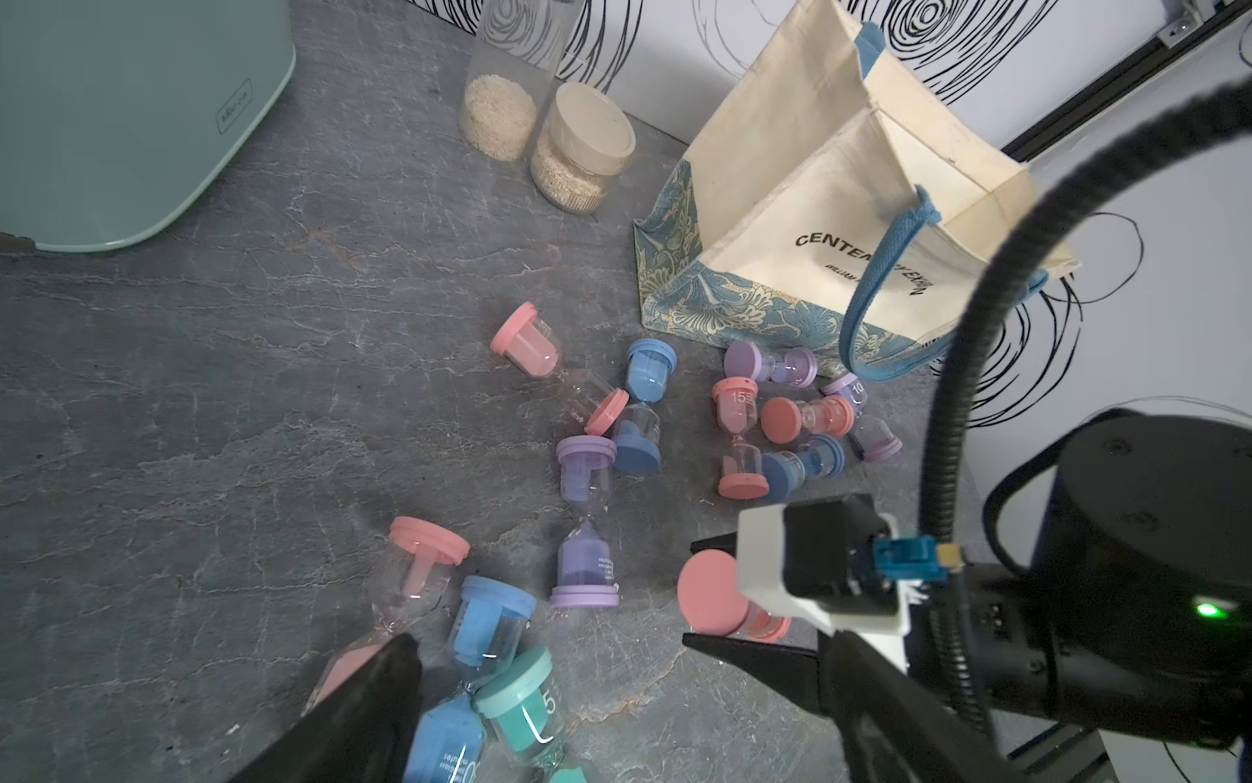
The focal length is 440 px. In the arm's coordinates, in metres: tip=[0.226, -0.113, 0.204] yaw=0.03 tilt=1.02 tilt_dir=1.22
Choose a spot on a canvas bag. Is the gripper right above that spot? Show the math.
Canvas bag: pixel (836, 210)
Going straight down, the gripper lands at: (441, 629)
Gap right in the picture ≈ 0.208 m
Gap up in the picture ≈ 0.262 m
Picture right, in the arm's axes = (cos(yaw), sin(yaw)) = (cos(0.03), sin(0.03)) = (1.000, 0.030)
Picture up, in the arm's axes = (-sin(yaw), cos(yaw)) = (-0.030, 1.000)
Move = gap right × picture right + gap up × picture up = 0.208 × (1.000, 0.030) + 0.262 × (-0.030, 1.000) = (0.200, 0.268) m
Target = tip + move = (0.226, -0.113) + (0.200, 0.268) = (0.426, 0.155) m
Distance to move = √(0.200² + 0.268²) = 0.334 m
Lined up (within 0.02 m)? 0.334 ≥ 0.02, so no
